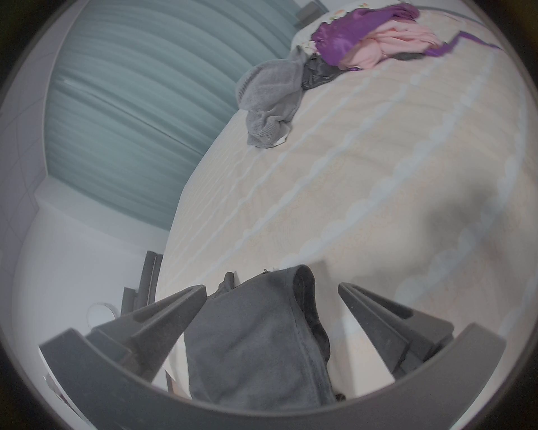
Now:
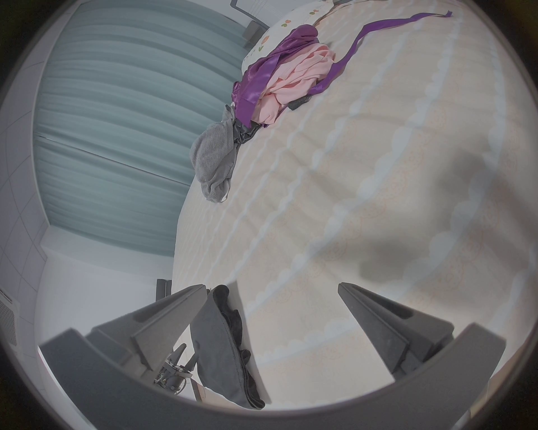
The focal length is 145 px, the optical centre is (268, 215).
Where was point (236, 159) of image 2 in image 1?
[301, 102]
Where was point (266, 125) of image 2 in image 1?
[358, 69]
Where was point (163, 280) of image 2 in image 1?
[154, 253]
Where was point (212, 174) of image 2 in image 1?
[270, 107]
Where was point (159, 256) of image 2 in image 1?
[155, 227]
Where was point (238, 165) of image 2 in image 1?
[308, 106]
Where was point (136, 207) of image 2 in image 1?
[141, 169]
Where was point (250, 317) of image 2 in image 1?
hidden
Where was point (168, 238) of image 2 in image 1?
[168, 209]
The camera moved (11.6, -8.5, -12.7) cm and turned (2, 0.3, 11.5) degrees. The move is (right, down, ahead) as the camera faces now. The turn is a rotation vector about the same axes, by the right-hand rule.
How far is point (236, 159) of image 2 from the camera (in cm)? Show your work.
Match in image 1: (301, 102)
Lens distortion: too large to triangulate
Depth by eye ~ 40.5 cm
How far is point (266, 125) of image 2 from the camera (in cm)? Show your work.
Match in image 1: (358, 69)
Lens distortion: too large to triangulate
Depth by eye ~ 30.8 cm
